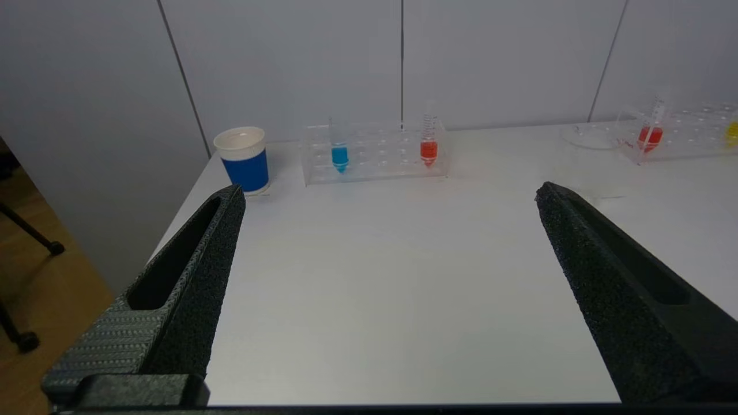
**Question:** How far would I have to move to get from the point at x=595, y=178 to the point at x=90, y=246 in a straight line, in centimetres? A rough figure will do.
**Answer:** 118cm

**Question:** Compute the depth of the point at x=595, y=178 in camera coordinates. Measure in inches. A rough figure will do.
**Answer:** 20in

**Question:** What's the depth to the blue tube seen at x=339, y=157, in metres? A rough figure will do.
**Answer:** 0.61m

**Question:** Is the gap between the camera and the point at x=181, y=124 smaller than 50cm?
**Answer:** no

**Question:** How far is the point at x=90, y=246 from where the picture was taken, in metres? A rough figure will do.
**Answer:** 1.00m

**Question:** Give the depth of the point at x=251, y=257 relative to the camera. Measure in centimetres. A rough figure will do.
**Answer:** 48cm

